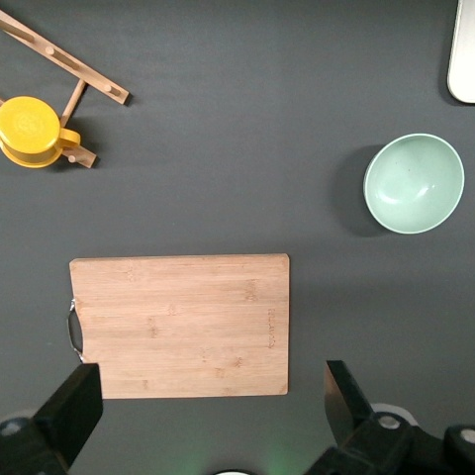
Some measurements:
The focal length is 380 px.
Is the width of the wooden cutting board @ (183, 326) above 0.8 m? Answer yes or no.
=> No
